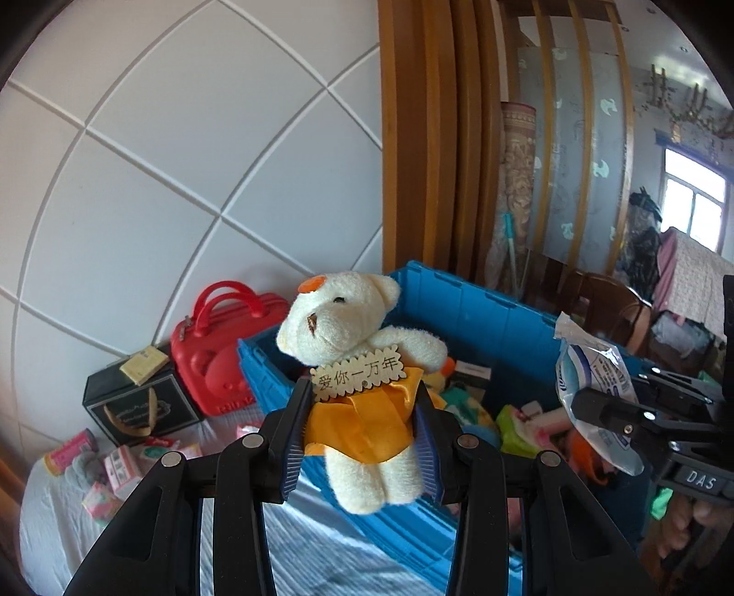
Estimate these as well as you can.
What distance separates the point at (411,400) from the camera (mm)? 102
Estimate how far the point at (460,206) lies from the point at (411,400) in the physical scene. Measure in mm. 876
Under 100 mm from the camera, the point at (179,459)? yes
